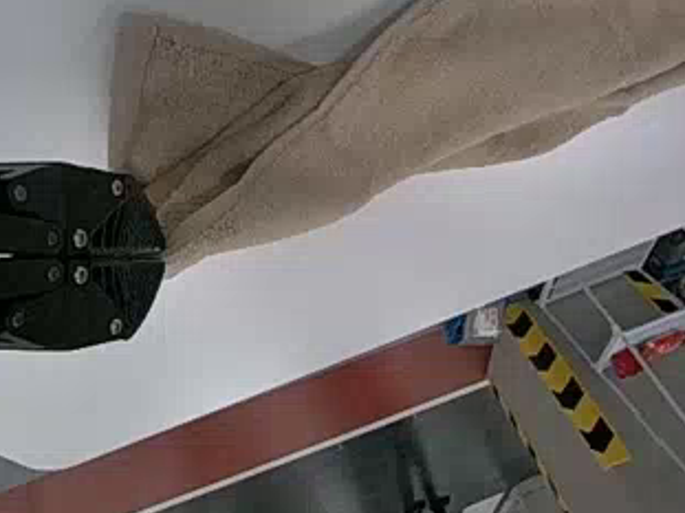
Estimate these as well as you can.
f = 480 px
- If I'm looking through this camera, how far away is the spot at pixel (x=520, y=375) in mm? Return JSON.
- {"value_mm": 2444}
- Quick one: depth of the spot at pixel (x=609, y=42) in mm? Return JSON.
- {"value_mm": 339}
- Looking at this photo, is the spot at pixel (x=258, y=401) farther from the camera than the spot at pixel (x=278, y=298)? Return JSON.
- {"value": true}
- Between the spot at pixel (x=230, y=430) and the spot at pixel (x=283, y=221), which is at greater depth? Return JSON.
- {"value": "spot at pixel (x=230, y=430)"}
